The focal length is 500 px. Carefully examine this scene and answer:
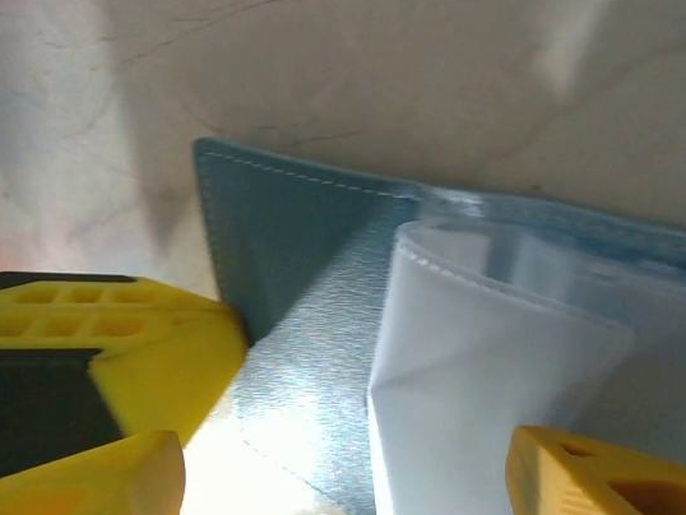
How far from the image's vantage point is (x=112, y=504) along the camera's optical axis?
0.217 feet

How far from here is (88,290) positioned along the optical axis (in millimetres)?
134

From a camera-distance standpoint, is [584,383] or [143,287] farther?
[143,287]

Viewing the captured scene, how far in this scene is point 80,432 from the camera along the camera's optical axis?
0.10m

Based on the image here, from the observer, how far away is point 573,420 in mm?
93

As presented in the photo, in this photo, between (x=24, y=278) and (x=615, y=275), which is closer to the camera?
(x=615, y=275)

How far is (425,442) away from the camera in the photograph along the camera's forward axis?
4.44 inches

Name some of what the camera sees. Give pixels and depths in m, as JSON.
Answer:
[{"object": "sleeve", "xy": [483, 402], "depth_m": 0.100}, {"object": "teal cover", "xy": [297, 260], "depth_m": 0.122}]

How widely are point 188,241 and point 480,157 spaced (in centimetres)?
9.2

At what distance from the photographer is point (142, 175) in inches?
5.80

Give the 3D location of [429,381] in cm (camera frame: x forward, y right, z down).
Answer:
(10.6, 1.8, 2.6)

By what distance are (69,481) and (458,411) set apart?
2.83 inches

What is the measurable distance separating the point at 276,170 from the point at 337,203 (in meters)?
0.02

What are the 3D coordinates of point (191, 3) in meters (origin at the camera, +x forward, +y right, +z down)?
(0.112, -0.034, -0.057)

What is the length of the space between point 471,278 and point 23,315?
0.337ft

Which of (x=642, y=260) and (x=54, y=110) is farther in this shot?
(x=54, y=110)

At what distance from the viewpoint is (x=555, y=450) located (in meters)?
0.08

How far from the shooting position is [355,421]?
0.13 metres
